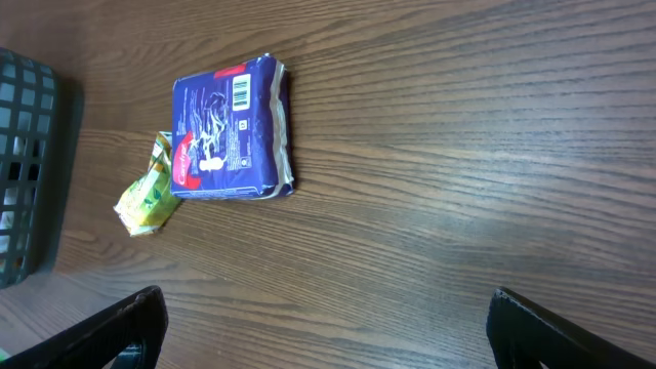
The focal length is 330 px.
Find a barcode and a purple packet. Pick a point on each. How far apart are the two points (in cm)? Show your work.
Barcode: pixel (242, 80), depth ≈ 30.3 cm
Purple packet: pixel (231, 101), depth ≈ 30.6 cm
Gap in the image plane ≈ 2.2 cm
Depth gap = 30.6 - 30.3 = 0.3 cm
Distance = √(gap in the image plane² + depth gap²) = √(2.2² + 0.3²) = 2.2 cm
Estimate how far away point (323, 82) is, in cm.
33.0
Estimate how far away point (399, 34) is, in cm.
29.6
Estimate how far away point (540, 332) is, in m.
0.07
